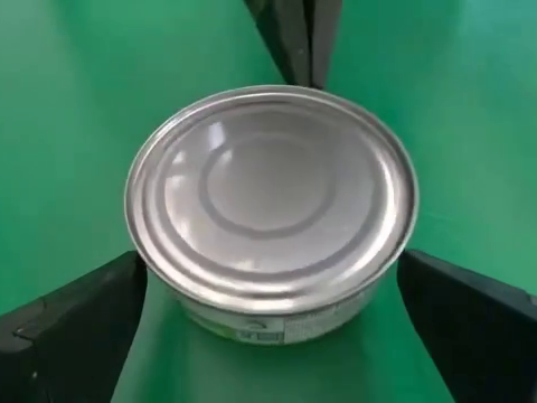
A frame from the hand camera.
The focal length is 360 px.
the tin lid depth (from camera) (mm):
99
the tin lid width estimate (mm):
77
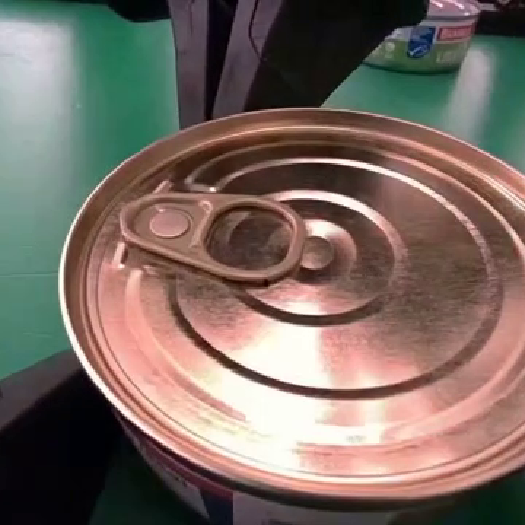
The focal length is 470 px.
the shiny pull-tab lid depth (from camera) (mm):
87
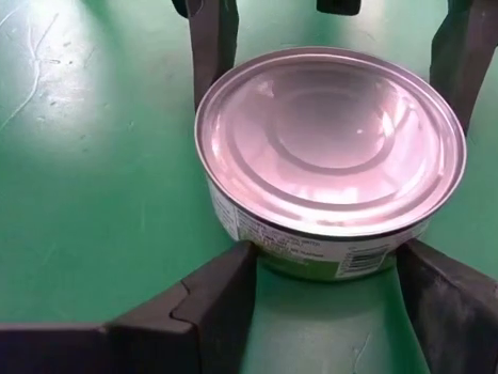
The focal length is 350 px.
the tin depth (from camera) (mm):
108
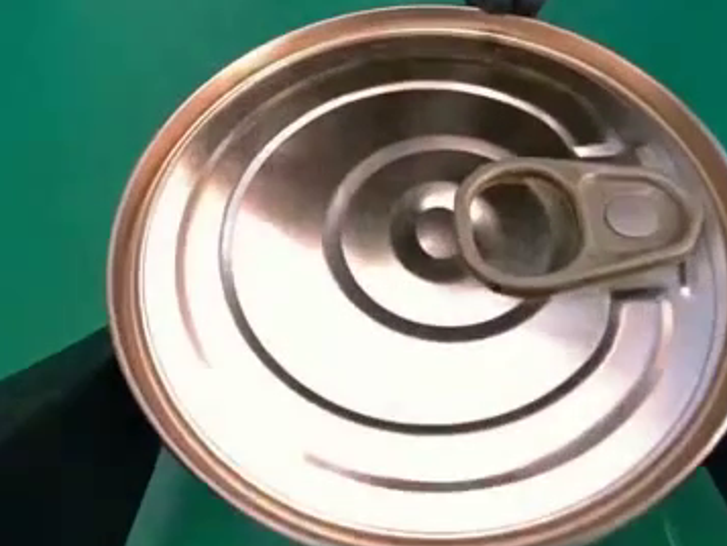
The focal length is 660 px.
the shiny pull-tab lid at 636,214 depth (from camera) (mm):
86
